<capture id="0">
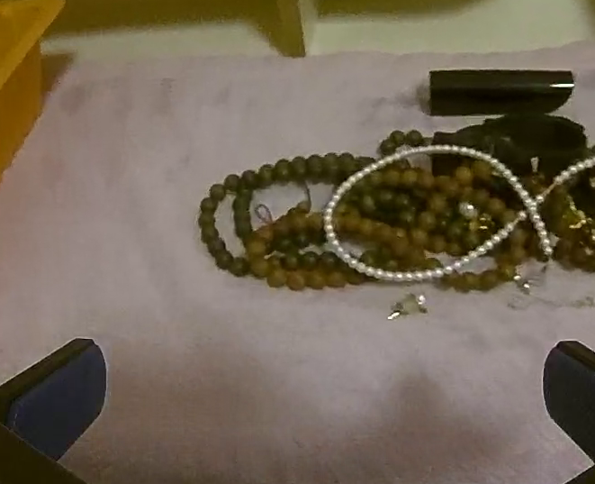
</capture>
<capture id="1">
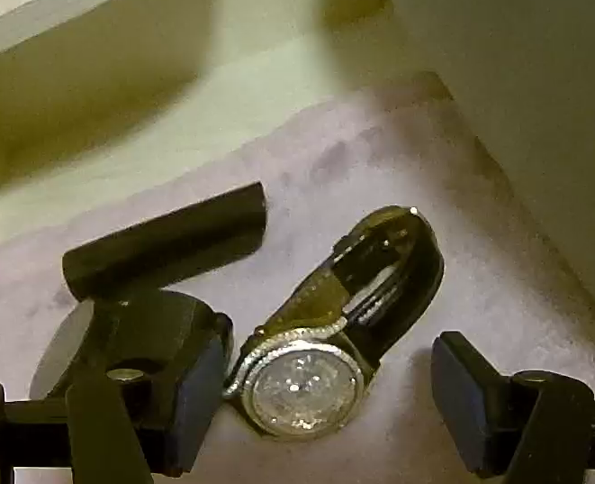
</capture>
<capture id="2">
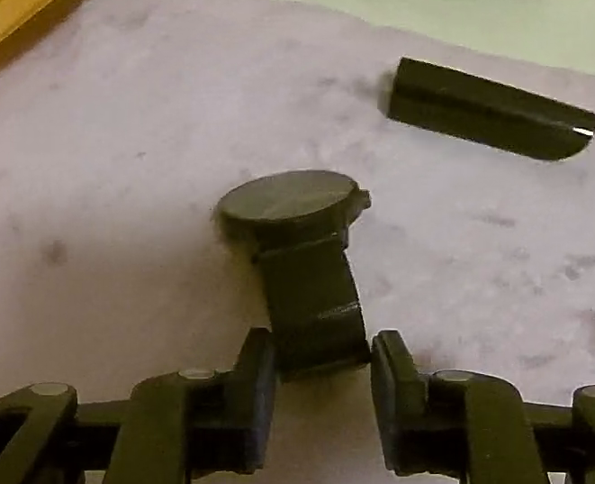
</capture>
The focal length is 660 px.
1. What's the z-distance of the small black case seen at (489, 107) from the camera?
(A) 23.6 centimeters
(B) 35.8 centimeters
A
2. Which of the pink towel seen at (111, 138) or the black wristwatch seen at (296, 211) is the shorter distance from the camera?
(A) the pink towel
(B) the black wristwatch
B
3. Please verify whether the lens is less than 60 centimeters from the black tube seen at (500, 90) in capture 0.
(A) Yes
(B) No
A
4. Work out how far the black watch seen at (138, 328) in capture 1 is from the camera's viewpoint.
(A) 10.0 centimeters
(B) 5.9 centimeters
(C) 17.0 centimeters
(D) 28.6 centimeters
C
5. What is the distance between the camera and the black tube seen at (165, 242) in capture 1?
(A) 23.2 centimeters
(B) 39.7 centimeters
A
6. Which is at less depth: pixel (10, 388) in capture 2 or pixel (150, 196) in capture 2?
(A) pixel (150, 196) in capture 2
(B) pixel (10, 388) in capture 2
B
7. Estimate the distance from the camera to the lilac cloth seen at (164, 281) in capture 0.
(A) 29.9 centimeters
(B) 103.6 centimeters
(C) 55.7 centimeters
A
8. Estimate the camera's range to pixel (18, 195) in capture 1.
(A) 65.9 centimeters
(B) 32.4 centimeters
B
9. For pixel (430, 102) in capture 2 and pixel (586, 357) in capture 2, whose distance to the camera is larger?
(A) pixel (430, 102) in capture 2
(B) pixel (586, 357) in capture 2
A
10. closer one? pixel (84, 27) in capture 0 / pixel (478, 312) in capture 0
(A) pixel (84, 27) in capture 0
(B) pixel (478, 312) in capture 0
B
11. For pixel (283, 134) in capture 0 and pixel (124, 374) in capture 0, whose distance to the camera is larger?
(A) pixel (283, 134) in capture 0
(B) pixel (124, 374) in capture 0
A
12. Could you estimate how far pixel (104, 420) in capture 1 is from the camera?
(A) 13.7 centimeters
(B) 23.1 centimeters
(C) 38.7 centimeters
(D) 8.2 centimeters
D
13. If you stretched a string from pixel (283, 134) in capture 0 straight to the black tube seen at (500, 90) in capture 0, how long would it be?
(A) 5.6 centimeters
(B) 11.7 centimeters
B
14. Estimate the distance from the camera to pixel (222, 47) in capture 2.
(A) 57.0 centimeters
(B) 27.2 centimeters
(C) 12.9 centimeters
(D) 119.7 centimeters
B
